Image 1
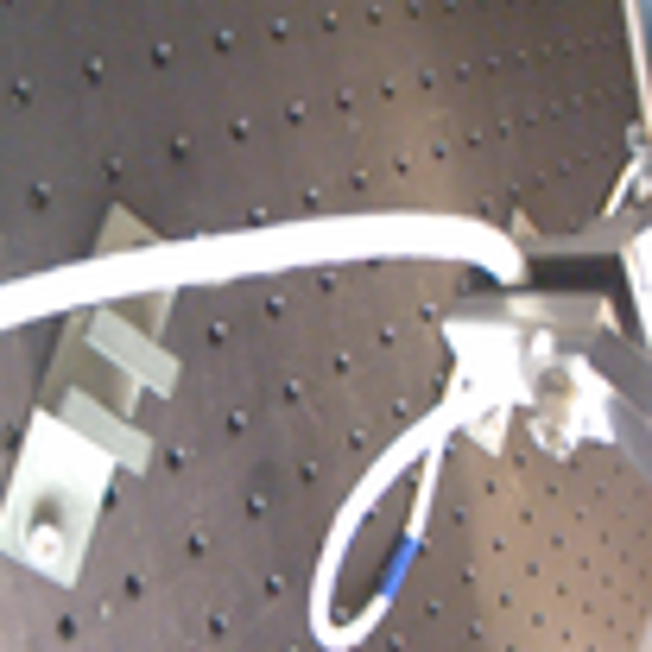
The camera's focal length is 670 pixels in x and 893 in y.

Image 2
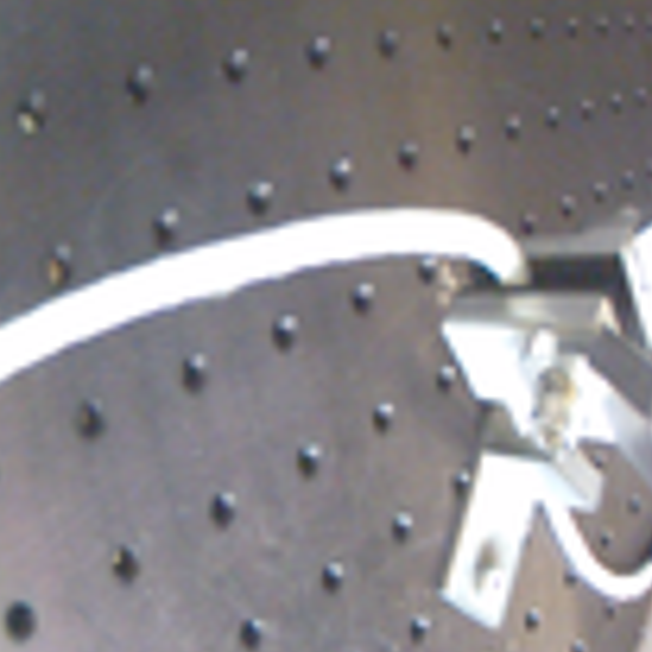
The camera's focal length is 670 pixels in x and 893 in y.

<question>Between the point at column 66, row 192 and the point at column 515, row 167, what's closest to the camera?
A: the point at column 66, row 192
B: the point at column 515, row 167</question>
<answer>A</answer>
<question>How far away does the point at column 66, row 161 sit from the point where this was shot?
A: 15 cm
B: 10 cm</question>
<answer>A</answer>
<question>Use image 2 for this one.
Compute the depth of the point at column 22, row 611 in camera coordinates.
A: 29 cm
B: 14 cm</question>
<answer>B</answer>
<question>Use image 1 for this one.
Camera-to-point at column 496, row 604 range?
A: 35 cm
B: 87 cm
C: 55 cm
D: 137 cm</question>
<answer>A</answer>
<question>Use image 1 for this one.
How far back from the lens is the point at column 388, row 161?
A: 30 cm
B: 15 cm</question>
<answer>A</answer>
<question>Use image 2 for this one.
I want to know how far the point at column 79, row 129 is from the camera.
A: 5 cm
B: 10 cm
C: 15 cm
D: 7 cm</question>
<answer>C</answer>
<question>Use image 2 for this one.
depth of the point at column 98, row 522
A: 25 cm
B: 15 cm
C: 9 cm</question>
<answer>B</answer>
